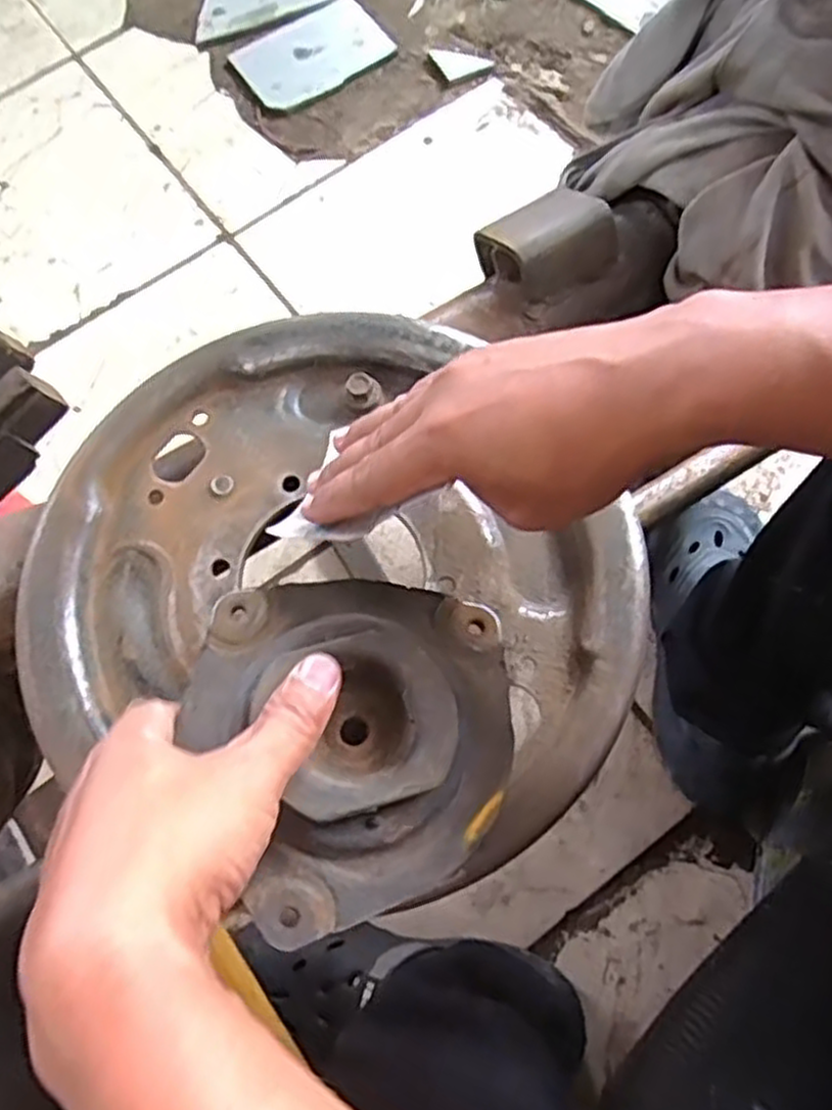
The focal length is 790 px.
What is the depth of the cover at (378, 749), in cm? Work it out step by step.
Opposite edges: (295, 584), (295, 950)
Physical size ≈ 14.8 cm
Size in the image = 950 - 584 = 366 px
Distance = focal length * physical size / size in the image = 790 * 14.8 / 366 = 31.9 cm
